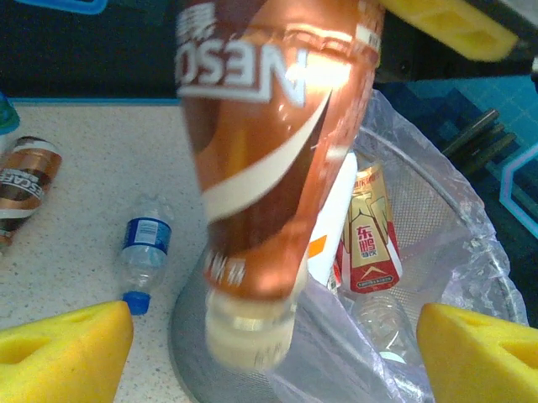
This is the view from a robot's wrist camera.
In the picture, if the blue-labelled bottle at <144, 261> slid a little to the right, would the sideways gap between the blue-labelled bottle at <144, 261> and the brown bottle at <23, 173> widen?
yes
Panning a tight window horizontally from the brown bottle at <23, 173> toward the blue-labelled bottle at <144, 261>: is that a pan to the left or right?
right
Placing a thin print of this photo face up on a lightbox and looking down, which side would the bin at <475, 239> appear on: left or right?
right
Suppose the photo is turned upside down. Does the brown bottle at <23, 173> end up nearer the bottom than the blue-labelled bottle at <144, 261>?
yes
